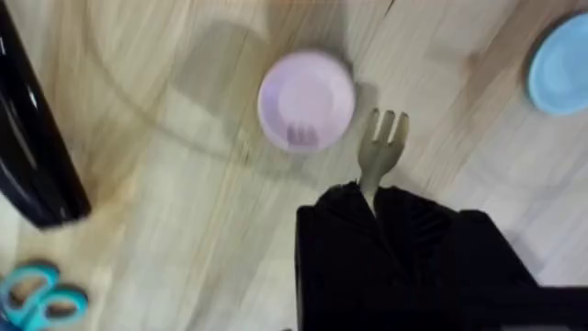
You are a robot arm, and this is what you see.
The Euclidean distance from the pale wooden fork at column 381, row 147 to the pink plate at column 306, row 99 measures 9.9 cm.
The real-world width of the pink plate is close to 7.9 cm.
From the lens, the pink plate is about 27.7 cm away.
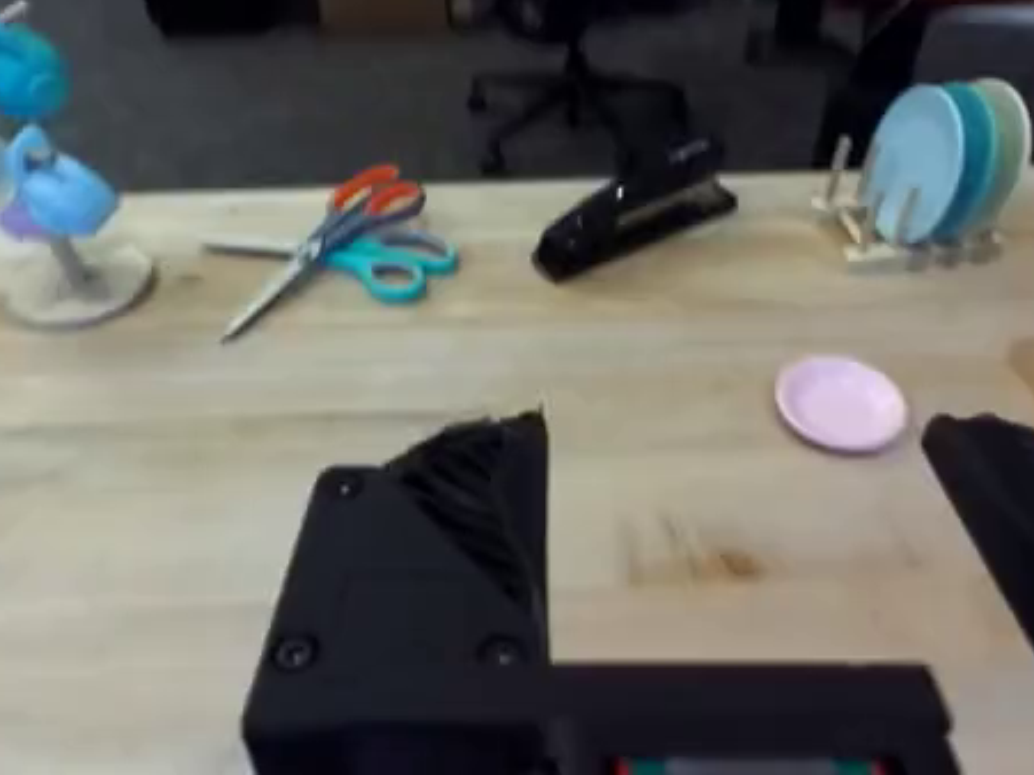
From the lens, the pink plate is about 53.7 cm away.
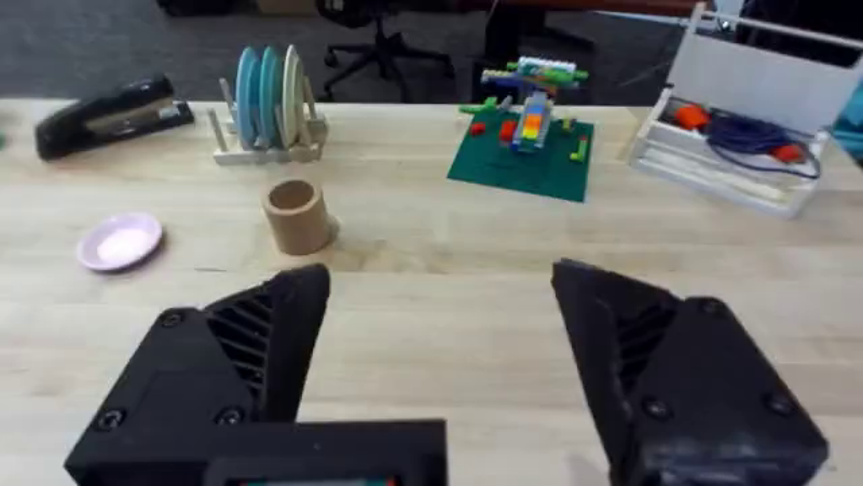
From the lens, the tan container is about 46.3 cm away.
